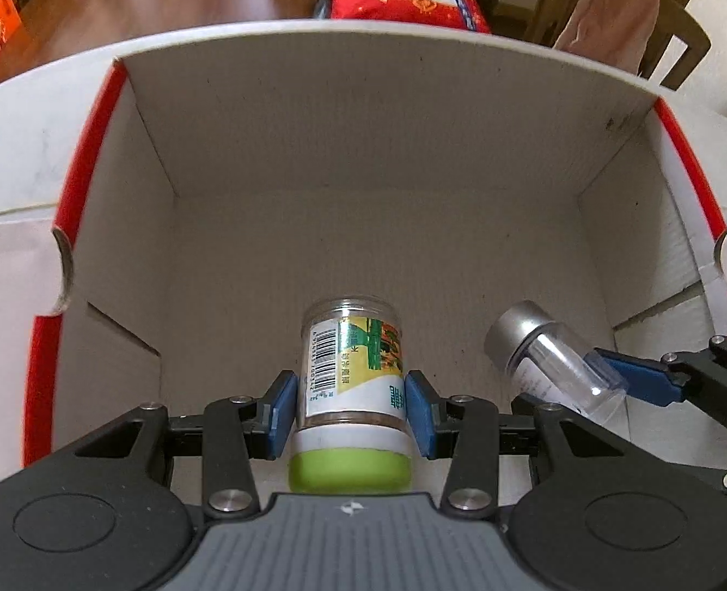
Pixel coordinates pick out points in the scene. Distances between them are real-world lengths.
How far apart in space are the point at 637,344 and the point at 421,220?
14.9 centimetres

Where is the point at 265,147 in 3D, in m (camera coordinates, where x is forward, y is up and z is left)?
(0.191, 0.074, 0.049)

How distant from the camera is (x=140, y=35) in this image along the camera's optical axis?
1.298 meters

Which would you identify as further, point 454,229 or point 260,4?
point 260,4

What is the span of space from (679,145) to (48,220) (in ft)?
1.228

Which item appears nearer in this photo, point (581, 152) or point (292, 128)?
point (292, 128)

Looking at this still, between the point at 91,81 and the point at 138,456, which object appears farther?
the point at 91,81

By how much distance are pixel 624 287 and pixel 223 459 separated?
230 mm

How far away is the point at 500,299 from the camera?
0.218 metres

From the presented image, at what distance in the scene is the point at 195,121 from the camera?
16.6 cm

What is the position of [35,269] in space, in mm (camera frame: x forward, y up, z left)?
(193, 15, 204)

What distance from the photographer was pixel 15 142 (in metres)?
0.225

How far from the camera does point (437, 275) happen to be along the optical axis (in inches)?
8.60

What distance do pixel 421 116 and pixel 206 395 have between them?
0.169 metres

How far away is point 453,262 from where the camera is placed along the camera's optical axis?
0.222 metres

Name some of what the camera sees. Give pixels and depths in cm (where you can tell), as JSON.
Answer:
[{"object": "red-and-white cardboard box", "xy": [355, 99], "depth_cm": 17.0}, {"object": "white table", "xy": [1, 138]}, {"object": "clear jar", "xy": [546, 361]}, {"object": "green-lidded labelled jar", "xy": [353, 372], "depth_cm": 13.8}]

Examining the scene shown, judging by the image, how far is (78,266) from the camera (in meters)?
0.107

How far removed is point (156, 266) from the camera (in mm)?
182
